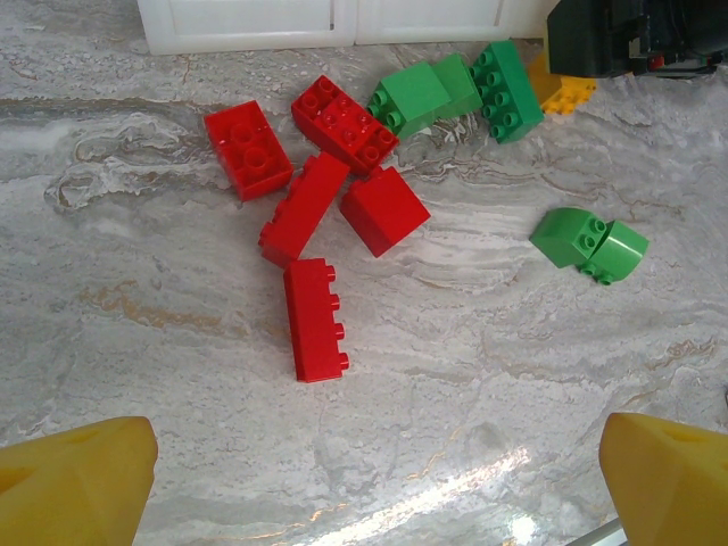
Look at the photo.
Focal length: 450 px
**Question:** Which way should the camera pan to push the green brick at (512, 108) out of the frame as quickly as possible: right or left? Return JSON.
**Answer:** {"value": "left"}

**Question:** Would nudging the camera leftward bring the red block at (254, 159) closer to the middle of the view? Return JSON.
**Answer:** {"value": "yes"}

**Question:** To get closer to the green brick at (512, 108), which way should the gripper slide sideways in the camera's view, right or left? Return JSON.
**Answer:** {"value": "right"}

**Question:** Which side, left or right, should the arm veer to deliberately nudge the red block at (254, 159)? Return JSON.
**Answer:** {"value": "left"}

